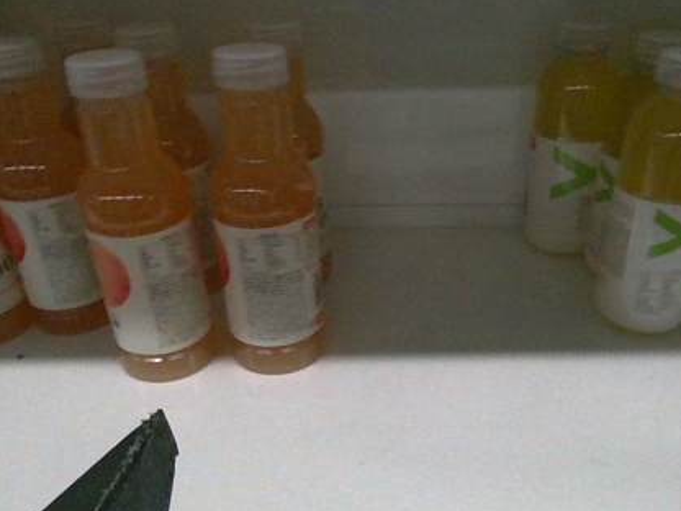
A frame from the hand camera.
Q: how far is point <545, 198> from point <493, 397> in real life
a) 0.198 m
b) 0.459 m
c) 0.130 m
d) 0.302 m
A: a
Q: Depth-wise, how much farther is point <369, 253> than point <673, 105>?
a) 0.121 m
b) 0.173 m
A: b
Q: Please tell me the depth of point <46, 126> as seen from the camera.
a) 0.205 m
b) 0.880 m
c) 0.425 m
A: c
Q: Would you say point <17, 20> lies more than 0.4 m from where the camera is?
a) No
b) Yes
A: b
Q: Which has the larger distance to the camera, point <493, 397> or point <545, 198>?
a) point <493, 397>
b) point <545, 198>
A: b
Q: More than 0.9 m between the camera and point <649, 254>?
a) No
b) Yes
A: a
